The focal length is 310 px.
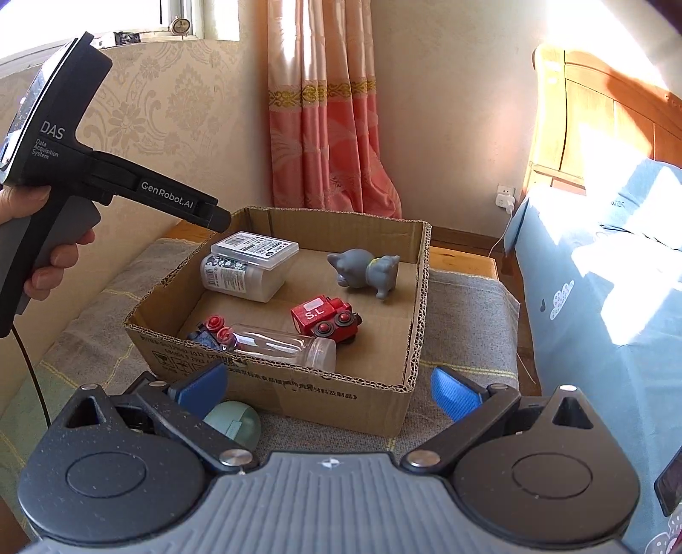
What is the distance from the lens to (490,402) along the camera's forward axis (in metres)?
0.078

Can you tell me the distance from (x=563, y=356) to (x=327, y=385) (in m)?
0.730

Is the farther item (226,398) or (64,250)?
(226,398)

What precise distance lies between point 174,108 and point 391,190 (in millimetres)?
947

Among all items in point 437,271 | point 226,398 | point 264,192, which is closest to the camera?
point 226,398

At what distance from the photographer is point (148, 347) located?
251 mm

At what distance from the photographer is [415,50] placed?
3.197 ft

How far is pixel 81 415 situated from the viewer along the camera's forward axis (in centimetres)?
6.2

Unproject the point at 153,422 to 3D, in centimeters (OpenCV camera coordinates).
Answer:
(-4.7, 3.5, 7.0)

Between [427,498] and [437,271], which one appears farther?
[437,271]

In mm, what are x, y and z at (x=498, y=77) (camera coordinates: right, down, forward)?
(694, -881, 945)

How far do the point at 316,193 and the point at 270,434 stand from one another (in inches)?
31.29

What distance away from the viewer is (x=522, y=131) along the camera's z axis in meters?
1.058

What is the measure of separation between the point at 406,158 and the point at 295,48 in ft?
2.573

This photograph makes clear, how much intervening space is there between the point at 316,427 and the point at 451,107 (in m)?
1.332

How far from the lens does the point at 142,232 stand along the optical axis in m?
0.482

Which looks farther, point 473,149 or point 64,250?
point 473,149

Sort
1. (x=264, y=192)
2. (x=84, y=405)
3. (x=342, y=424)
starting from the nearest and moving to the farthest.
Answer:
(x=84, y=405) → (x=342, y=424) → (x=264, y=192)

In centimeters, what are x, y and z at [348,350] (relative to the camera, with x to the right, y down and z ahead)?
(1.7, 5.6, 29.7)

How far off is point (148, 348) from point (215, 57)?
63.8cm

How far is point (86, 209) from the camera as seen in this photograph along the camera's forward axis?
153 mm

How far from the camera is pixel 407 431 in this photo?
247mm

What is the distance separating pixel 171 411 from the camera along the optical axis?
0.072 meters
